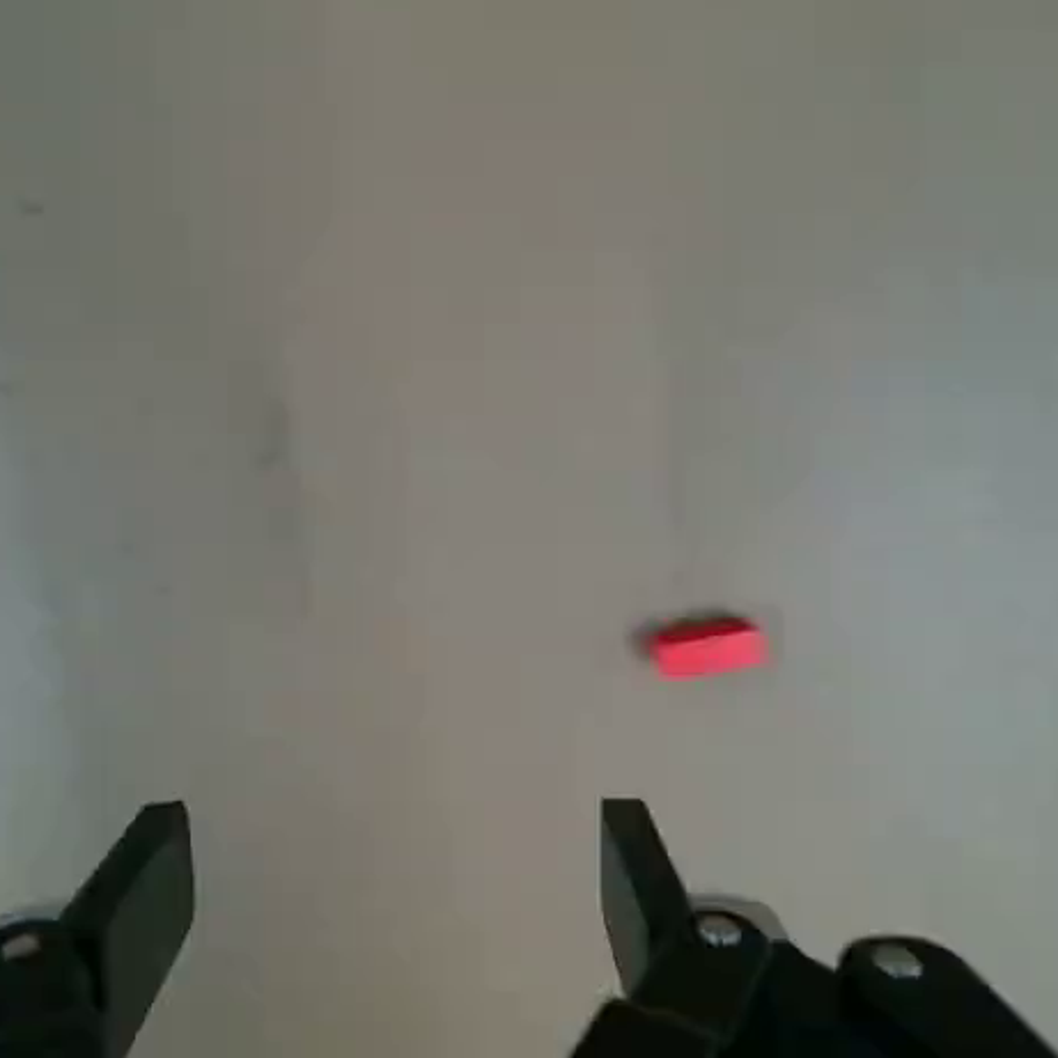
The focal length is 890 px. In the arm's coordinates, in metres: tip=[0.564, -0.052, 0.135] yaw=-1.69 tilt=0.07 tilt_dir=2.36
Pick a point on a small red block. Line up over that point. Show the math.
Small red block: pixel (689, 650)
Going straight down, the gripper lands at: (442, 613)
Error right in the picture ≈ 0.077 m
Error up in the picture ≈ -0.010 m
Picture right, in the arm's axes = (cos(yaw), sin(yaw)) = (cos(-1.69), sin(-1.69)) = (-0.119, -0.993)
Picture up, in the arm's axes = (-sin(yaw), cos(yaw)) = (0.993, -0.119)
Move = error right * picture right + error up * picture up = 0.077 * (-0.119, -0.993) + (-0.010) * (0.993, -0.119) = (-0.019, -0.075) m
Goal = tip + move = (0.564, -0.052) + (-0.019, -0.075) = (0.545, -0.127) m
Length of the move = sqrt((-0.019)^2 + (-0.075)^2) = 0.077 m
Lined up before the move (within 0.02 m)? 0.077 >= 0.02, so no
